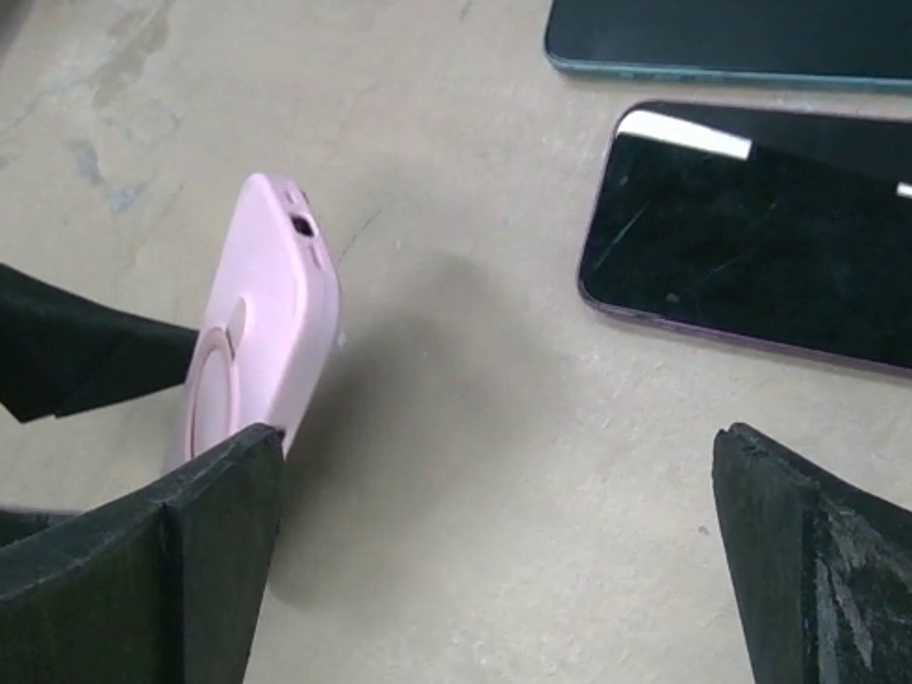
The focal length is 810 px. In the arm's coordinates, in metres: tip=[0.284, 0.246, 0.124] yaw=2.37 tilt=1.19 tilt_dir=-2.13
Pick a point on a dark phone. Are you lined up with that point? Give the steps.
Dark phone: pixel (799, 238)
Where the gripper would land if lowered vertically: (667, 484)
Error right in the image ≈ 0.046 m
Error up in the image ≈ 0.069 m
Image right, in the arm's axes = (cos(yaw), sin(yaw)) = (cos(2.37), sin(2.37)) = (-0.717, 0.697)
Image up, in the arm's axes = (-sin(yaw), cos(yaw)) = (-0.697, -0.717)
Move = error right · image right + error up · image up = 0.046 · (-0.717, 0.697) + 0.069 · (-0.697, -0.717) = (-0.081, -0.017) m
New position = tip + move = (0.284, 0.246) + (-0.081, -0.017) = (0.203, 0.229) m
Distance to move = √((-0.081)² + (-0.017)²) = 0.083 m
Lined up (within 0.02 m)? 0.083 ≥ 0.02, so no
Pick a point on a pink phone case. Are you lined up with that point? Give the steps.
Pink phone case: pixel (269, 321)
Where the gripper would land if lowered vertically: (667, 484)
Error right in the image ≈ -0.084 m
Error up in the image ≈ 0.041 m
Image right, in the arm's axes = (cos(yaw), sin(yaw)) = (cos(2.37), sin(2.37)) = (-0.717, 0.697)
Image up, in the arm's axes = (-sin(yaw), cos(yaw)) = (-0.697, -0.717)
Move = error right · image right + error up · image up = -0.084 · (-0.717, 0.697) + 0.041 · (-0.697, -0.717) = (0.032, -0.088) m
New position = tip + move = (0.284, 0.246) + (0.032, -0.088) = (0.316, 0.158) m
Distance to move = √(0.032² + (-0.088)²) = 0.094 m
Lined up (within 0.02 m)? 0.094 ≥ 0.02, so no
